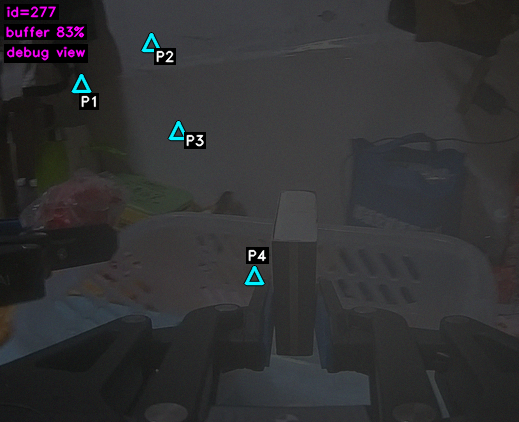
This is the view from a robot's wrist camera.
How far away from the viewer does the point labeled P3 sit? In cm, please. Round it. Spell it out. One hundred thirteen centimetres
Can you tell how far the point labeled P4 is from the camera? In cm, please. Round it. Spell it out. Thirty-five centimetres
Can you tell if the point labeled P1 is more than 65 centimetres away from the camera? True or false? True
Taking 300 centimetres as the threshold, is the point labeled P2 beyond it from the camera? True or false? False
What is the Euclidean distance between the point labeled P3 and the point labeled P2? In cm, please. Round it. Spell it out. Twenty-six centimetres
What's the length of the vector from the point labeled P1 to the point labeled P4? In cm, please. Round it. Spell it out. One hundred twelve centimetres
